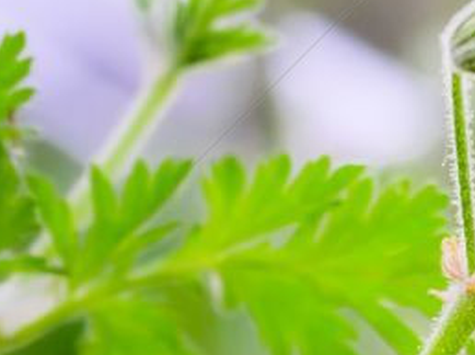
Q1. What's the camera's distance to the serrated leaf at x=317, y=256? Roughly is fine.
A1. 13 centimeters.

